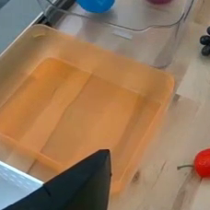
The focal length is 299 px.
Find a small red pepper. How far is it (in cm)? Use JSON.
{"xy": [204, 163], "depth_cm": 39.6}
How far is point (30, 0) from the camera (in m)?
1.931
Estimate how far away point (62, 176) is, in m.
0.081
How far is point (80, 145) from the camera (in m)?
0.440
